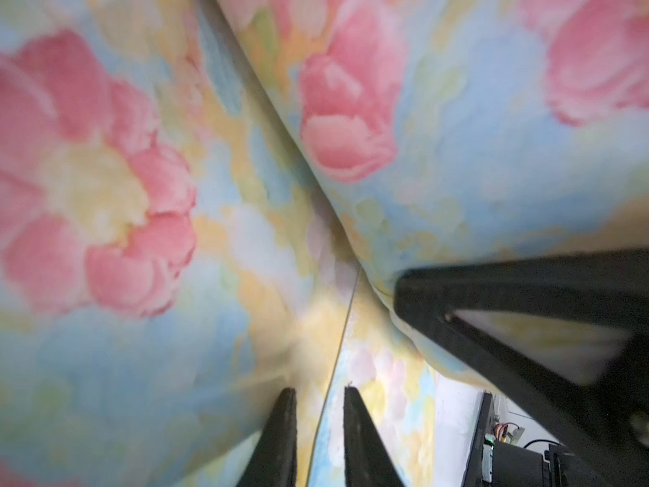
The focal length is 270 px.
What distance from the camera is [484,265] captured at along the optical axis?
0.279 feet

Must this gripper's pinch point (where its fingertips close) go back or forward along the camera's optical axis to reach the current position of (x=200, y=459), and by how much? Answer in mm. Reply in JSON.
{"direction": "back", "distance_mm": 22}

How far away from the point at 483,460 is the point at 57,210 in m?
0.440

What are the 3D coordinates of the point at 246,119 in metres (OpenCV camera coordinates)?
(-0.024, -0.036, 0.084)

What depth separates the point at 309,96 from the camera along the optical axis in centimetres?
7.2

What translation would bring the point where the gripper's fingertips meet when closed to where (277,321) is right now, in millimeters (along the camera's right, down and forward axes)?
(-12, -26, 1)

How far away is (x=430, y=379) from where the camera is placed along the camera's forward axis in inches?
7.91

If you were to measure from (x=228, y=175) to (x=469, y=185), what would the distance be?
0.065 m

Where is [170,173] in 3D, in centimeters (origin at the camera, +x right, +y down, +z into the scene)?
(-3.8, -1.6, 6.6)

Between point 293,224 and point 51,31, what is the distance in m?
0.072

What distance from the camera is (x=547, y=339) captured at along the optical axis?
0.276 feet

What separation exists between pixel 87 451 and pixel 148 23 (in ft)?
0.288

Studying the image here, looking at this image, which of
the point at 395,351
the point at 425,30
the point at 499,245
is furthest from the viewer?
the point at 395,351

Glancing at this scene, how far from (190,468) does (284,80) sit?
0.098 metres

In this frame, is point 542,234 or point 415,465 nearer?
point 542,234

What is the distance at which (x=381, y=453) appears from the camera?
0.221 feet

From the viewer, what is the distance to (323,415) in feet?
0.365

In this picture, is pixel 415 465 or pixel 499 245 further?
pixel 415 465

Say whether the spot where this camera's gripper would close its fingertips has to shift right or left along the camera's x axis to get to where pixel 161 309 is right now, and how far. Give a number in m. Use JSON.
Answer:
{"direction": "left", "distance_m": 0.035}

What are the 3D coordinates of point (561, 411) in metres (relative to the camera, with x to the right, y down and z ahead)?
(0.068, 0.045, 0.081)

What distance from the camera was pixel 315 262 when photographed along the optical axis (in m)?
0.110

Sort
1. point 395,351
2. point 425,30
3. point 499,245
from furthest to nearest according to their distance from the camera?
point 395,351 → point 499,245 → point 425,30

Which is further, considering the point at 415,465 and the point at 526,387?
the point at 415,465

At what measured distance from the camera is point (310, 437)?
0.344 ft

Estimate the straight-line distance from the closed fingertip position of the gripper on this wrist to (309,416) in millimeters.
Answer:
16

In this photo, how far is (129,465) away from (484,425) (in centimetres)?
42.0

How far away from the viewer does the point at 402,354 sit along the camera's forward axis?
16.7cm
